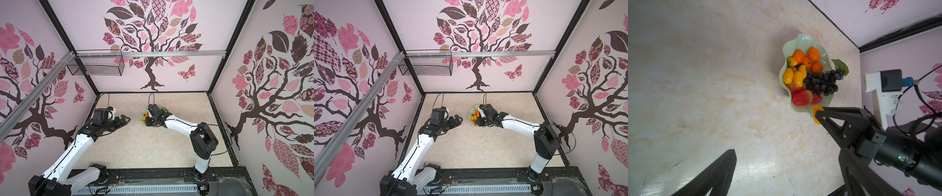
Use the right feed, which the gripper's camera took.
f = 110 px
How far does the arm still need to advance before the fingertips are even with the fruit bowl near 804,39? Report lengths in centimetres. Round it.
30
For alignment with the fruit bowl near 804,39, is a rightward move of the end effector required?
Yes.
